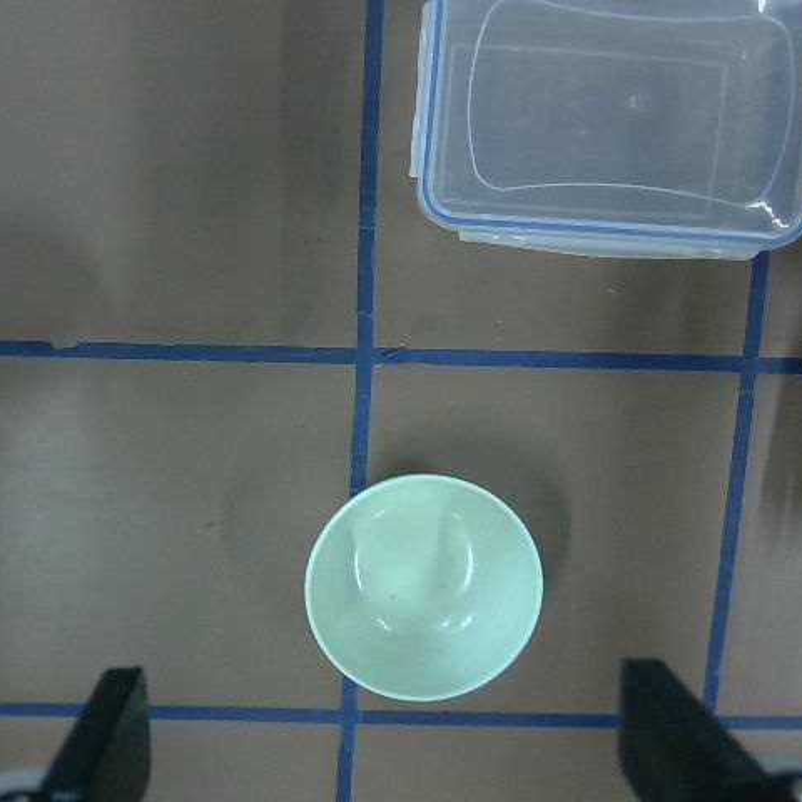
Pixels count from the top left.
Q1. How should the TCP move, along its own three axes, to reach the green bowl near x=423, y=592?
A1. 52 millimeters right; 101 millimeters down; 326 millimeters forward

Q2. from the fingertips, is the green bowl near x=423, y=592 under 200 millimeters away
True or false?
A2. false

